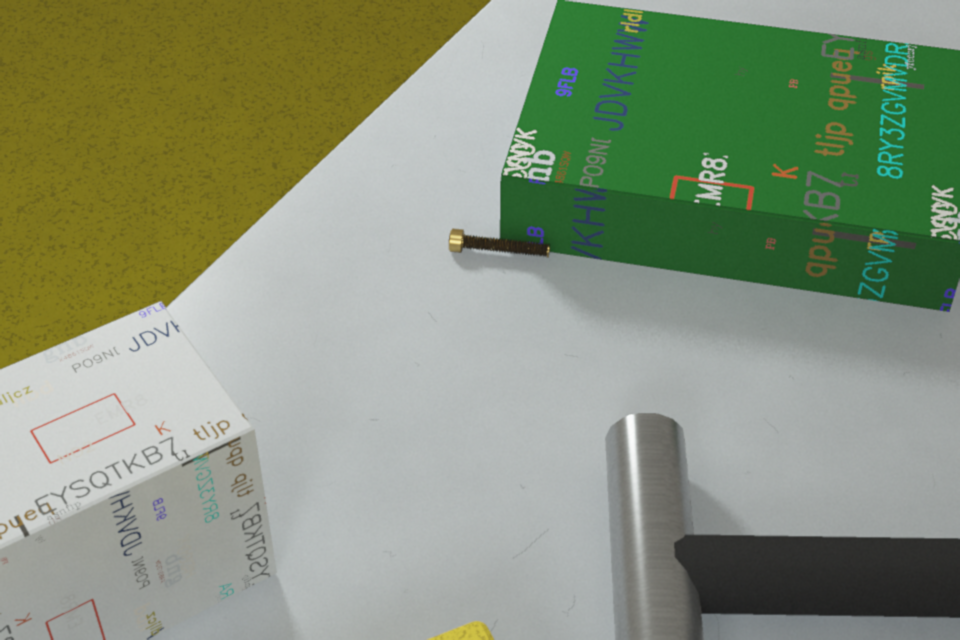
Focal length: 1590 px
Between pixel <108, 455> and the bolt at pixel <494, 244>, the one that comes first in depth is pixel <108, 455>.
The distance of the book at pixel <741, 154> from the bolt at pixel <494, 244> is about 101 millimeters.
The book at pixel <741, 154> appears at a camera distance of 606 millimeters.
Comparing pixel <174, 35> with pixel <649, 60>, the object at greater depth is pixel <174, 35>.
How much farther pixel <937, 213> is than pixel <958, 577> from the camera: 98 millimeters.
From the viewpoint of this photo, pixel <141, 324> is 490 millimeters away.
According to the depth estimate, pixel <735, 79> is 639 millimeters from the camera.
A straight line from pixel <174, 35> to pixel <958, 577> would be 1791 millimeters long.
